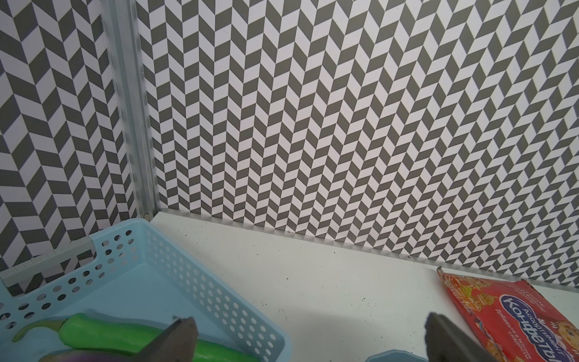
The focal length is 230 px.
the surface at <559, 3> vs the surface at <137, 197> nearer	the surface at <559, 3>
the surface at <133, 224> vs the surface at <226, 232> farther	the surface at <226, 232>
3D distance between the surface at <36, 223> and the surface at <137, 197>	20.3 cm
